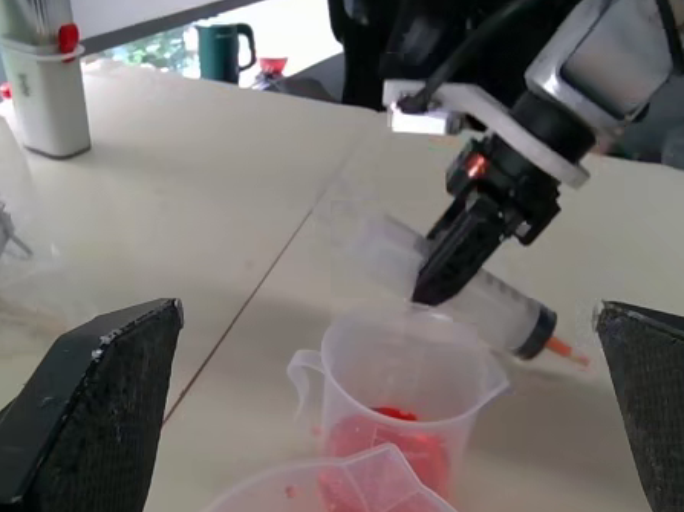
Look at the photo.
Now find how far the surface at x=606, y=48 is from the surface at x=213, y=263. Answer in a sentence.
The Euclidean distance from the surface at x=213, y=263 to the surface at x=606, y=48 measures 294 mm.

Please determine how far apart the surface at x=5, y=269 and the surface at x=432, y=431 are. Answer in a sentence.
Measured in 3D, the distance from the surface at x=5, y=269 to the surface at x=432, y=431 is 288 mm.

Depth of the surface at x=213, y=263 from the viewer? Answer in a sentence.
The distance between the lens and the surface at x=213, y=263 is 449 mm.

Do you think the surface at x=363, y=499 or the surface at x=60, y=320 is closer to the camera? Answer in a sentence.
Looking at the surface at x=363, y=499 and the surface at x=60, y=320, what sits nearer the lens is the surface at x=363, y=499.

